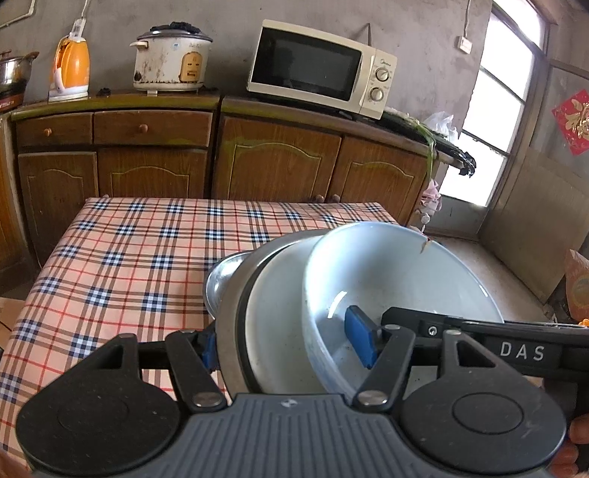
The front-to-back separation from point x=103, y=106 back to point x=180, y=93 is 6 in.
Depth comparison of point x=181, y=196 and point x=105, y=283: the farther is point x=181, y=196.
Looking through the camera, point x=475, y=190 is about 75 in away.
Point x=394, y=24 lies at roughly 40 in from the camera.
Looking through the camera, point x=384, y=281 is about 7 in away.
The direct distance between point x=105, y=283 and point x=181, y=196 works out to 20 in.
